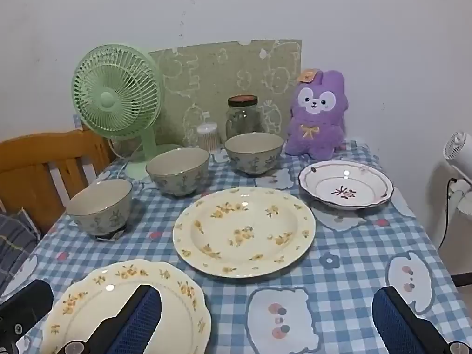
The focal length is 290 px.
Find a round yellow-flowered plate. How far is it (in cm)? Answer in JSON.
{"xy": [240, 232], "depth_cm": 44.2}
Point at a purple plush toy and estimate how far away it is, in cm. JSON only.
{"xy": [318, 106], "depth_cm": 61.9}
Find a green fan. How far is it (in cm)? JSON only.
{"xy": [117, 85], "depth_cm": 46.0}
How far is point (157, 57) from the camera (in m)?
0.632
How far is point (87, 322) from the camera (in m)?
0.288
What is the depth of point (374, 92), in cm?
68.5
